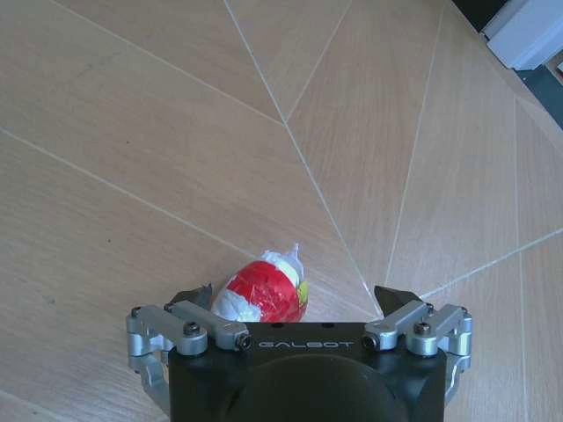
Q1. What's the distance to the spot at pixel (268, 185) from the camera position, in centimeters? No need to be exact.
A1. 31 cm

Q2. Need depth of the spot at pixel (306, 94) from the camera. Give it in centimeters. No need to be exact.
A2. 38 cm

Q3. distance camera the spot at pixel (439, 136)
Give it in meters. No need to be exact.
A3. 0.42 m

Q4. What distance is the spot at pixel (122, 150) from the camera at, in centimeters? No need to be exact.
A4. 28 cm

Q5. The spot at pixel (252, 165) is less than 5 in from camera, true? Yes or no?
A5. No

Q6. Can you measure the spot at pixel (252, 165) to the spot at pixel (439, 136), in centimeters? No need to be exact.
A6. 25 cm

